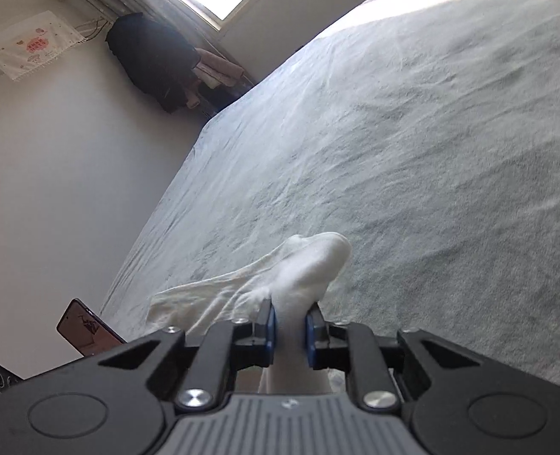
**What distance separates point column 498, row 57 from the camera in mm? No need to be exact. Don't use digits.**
two hundred fifty millimetres

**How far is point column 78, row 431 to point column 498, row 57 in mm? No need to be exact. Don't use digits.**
four hundred fifteen millimetres

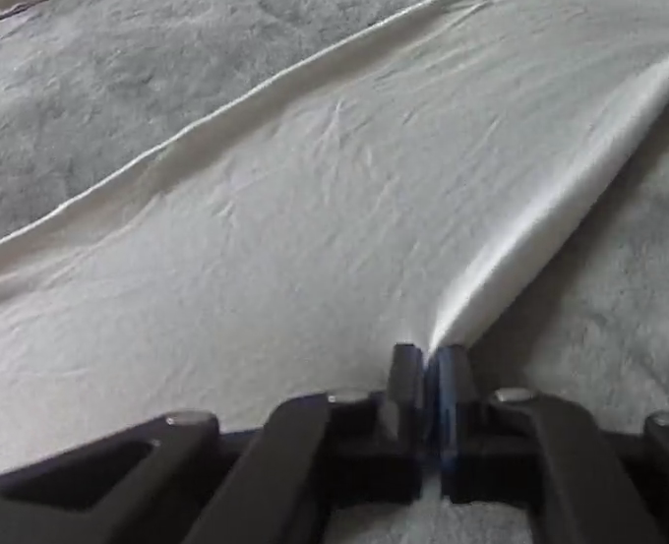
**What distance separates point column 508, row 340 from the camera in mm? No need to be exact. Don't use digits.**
one hundred sixty-six millimetres

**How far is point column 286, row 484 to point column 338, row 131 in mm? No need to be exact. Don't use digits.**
one hundred sixty millimetres

